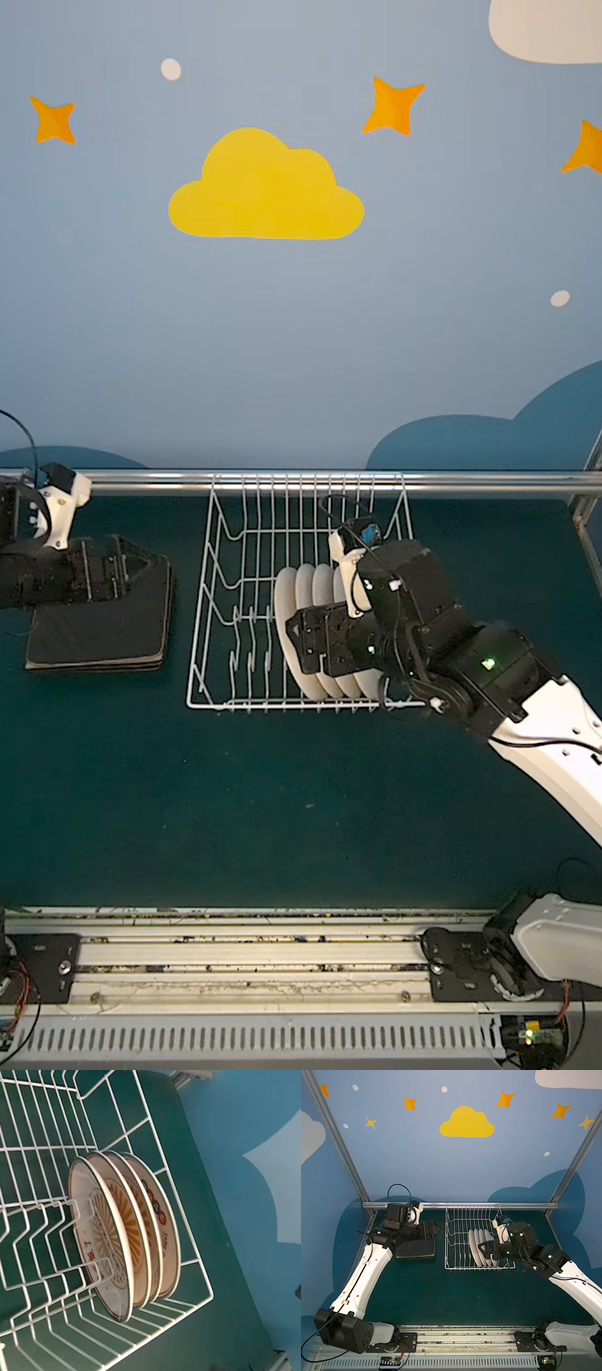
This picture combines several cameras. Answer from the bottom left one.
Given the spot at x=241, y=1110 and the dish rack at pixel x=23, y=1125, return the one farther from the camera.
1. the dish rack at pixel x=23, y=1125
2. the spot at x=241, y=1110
2.
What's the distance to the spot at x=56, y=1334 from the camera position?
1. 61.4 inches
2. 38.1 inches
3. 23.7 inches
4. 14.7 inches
4.
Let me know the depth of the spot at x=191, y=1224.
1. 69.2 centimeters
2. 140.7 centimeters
1.
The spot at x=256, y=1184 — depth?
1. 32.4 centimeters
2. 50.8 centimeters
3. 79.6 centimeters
3.
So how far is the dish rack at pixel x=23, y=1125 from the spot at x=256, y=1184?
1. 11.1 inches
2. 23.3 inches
2.
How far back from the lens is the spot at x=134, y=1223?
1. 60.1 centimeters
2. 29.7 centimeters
2.
